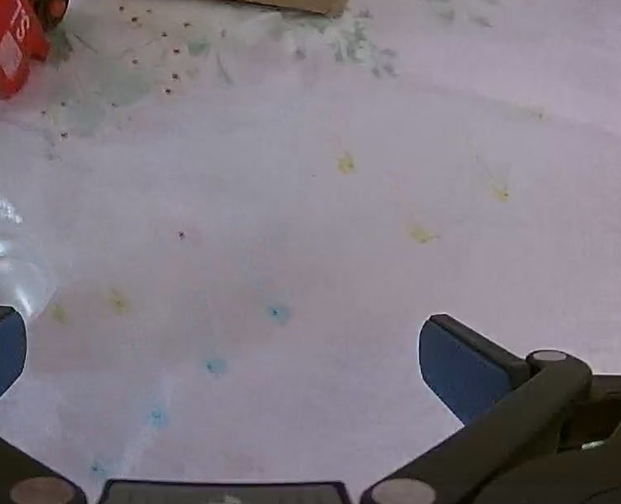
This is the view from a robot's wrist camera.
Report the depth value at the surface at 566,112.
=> It's roughly 0.22 m from the lens.
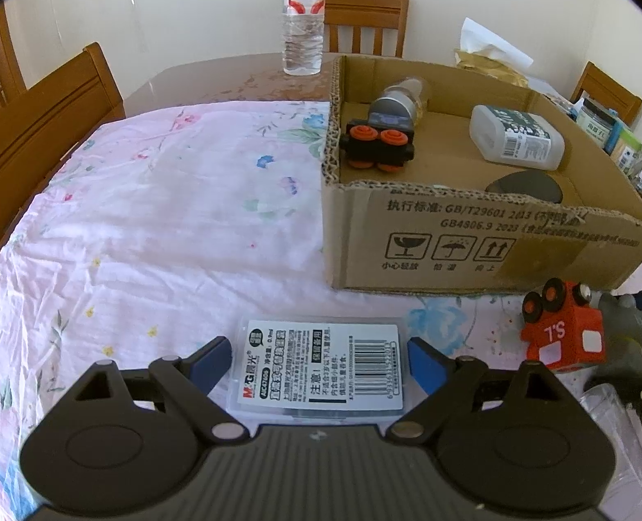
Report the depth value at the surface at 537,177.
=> It's roughly 0.20 m from the lens.
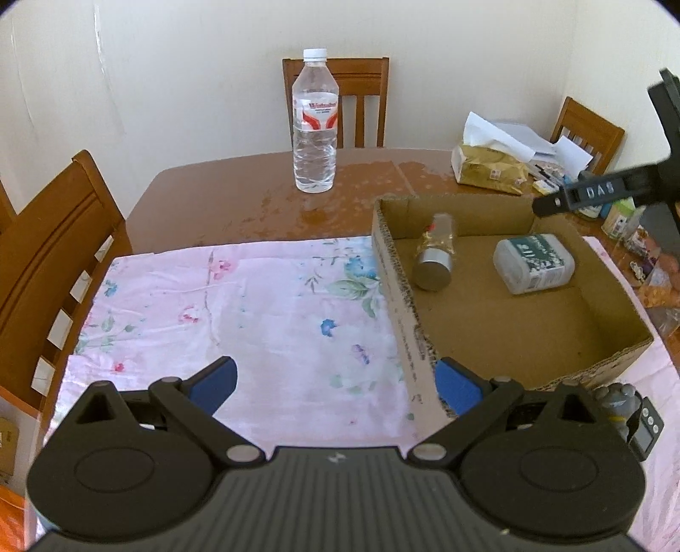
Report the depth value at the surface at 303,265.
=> It's roughly 0.36 m from the lens.
